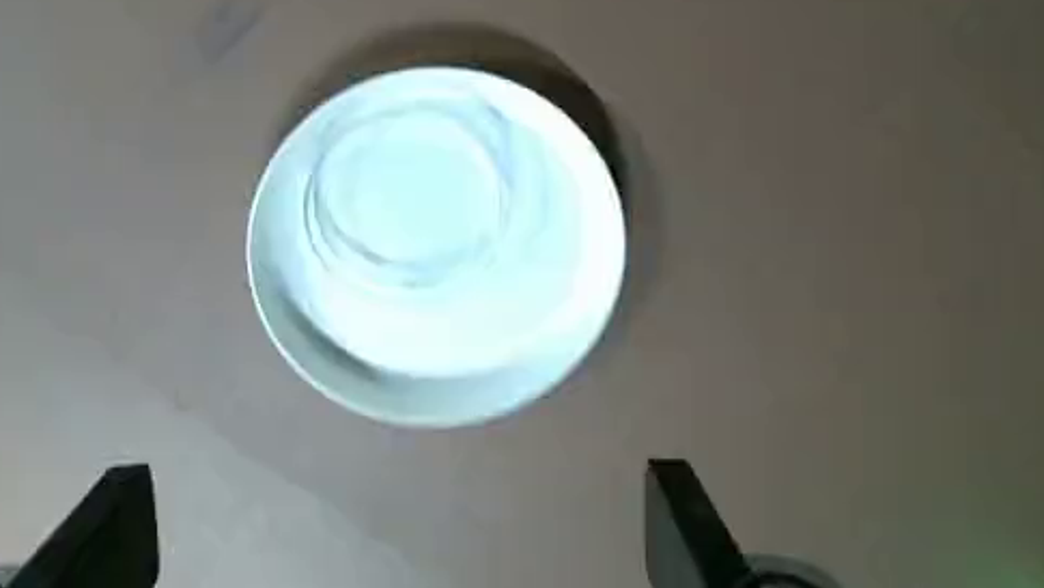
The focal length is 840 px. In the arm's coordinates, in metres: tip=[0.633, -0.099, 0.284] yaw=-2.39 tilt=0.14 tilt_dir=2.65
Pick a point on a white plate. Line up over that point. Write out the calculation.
White plate: pixel (438, 229)
Going straight down, the gripper lands at: (412, 156)
Offset right in the picture ≈ 0.013 m
Offset up in the picture ≈ -0.039 m
Picture right, in the arm's axes = (cos(yaw), sin(yaw)) = (cos(-2.39), sin(-2.39)) = (-0.731, -0.683)
Picture up, in the arm's axes = (-sin(yaw), cos(yaw)) = (0.683, -0.731)
Move = offset right × picture right + offset up × picture up = 0.013 × (-0.731, -0.683) + (-0.039) × (0.683, -0.731) = (-0.036, 0.020) m
Target = tip + move = (0.633, -0.099) + (-0.036, 0.020) = (0.597, -0.079) m
Length of the move = √((-0.036)² + 0.020²) = 0.041 m
Lined up before the move (within 0.02 m)? 0.041 ≥ 0.02, so no
